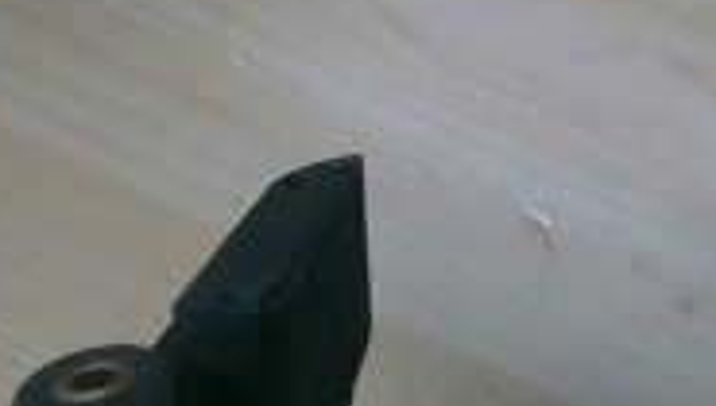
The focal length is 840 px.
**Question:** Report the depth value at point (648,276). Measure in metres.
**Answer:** 0.136 metres

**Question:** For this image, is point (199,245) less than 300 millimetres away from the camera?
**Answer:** yes

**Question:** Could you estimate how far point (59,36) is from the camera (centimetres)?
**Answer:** 18.6 centimetres

